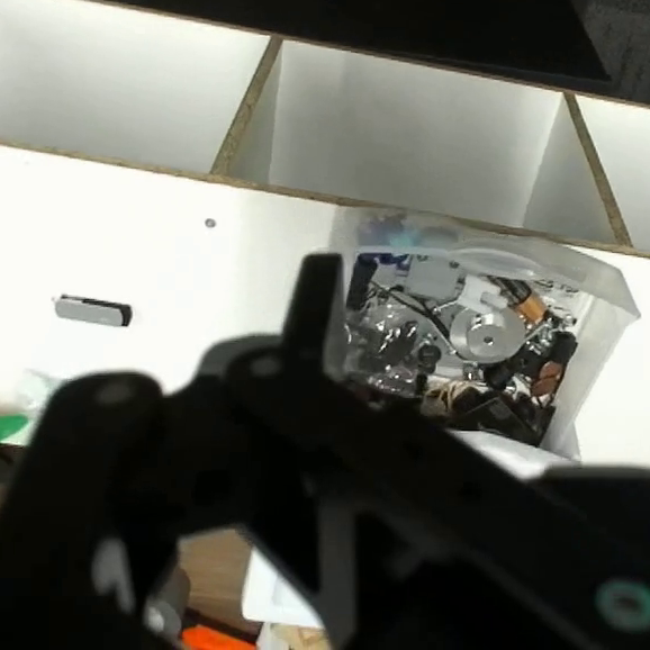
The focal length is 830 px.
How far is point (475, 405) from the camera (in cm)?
50.6
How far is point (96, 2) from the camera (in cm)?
81.3
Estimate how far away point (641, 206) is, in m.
0.918
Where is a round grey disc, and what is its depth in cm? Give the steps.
Position in the image: (486, 333)
Endpoints: (449, 333), (524, 339)
Span in the image = sqrt((524 - 449)**2 + (339 - 333)**2) = 75 px
Real span ~ 4.4 cm
Distance = focal length * real span / span in the image = 830 * 4.4 / 75 = 48.7 cm
